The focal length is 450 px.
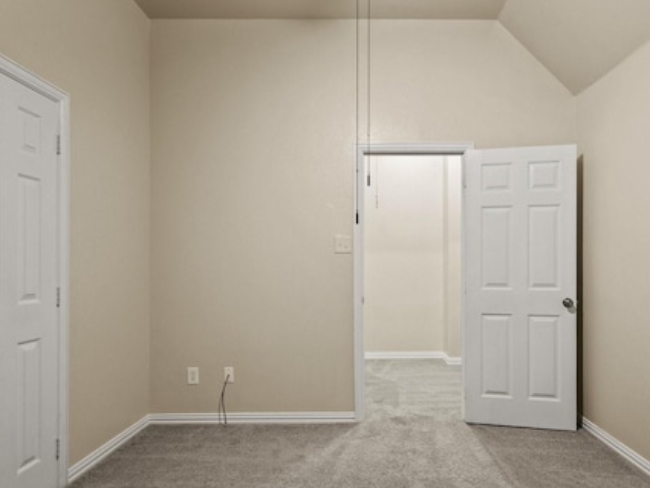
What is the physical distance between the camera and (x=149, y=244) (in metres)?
3.41

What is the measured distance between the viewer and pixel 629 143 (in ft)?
8.50

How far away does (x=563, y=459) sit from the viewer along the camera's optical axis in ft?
8.19

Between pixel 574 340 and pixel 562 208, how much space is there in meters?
0.91

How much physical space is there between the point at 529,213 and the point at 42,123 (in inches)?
114

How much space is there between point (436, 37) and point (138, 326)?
298cm

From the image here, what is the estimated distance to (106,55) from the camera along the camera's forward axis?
2930 millimetres

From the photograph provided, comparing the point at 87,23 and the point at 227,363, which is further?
the point at 227,363

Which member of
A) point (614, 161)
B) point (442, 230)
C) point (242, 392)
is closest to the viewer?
point (614, 161)

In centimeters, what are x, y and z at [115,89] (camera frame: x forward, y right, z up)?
(302, -130, 96)

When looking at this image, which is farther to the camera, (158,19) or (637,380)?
(158,19)

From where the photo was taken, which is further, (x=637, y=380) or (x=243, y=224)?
(x=243, y=224)

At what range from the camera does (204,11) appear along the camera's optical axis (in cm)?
340

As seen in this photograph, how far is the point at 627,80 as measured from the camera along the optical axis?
260 cm

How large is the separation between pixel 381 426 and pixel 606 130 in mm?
2508

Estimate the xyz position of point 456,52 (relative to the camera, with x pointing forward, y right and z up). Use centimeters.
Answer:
(335, 98, 140)

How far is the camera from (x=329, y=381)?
3.30m

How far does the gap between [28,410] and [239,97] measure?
235cm

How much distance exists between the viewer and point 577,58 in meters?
2.94

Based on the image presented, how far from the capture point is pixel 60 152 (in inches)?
96.9

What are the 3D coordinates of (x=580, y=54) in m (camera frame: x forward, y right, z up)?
(2.89, 1.67, 1.23)

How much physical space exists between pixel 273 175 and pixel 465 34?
1759 millimetres

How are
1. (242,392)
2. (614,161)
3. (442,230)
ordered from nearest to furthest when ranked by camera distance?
(614,161)
(242,392)
(442,230)
